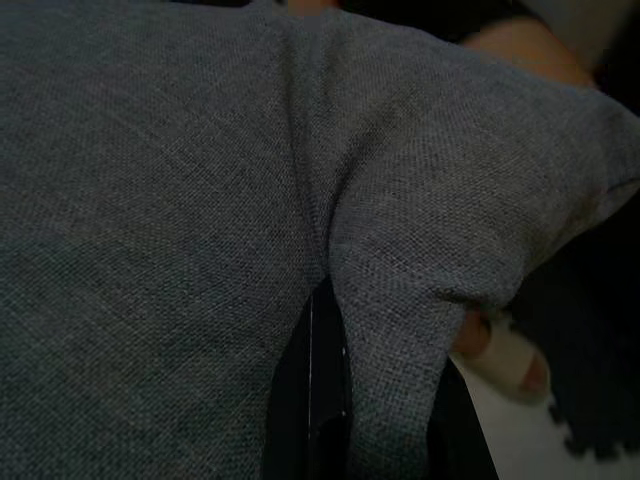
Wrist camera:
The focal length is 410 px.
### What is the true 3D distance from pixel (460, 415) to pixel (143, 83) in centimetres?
They're about 11.5 cm apart.

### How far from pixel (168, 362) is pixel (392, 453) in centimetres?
I get 4.6 cm.

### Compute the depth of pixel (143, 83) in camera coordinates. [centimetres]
Somewhere near 11.6 cm.

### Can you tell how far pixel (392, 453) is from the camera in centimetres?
About 6.2 cm from the camera.

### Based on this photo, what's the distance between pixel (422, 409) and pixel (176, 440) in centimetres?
That's roughly 4.6 cm.

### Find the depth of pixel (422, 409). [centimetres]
Close to 6.2 cm.

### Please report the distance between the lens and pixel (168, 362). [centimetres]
I'd estimate 8.0 cm.

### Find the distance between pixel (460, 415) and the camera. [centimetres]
Around 6.3 cm.

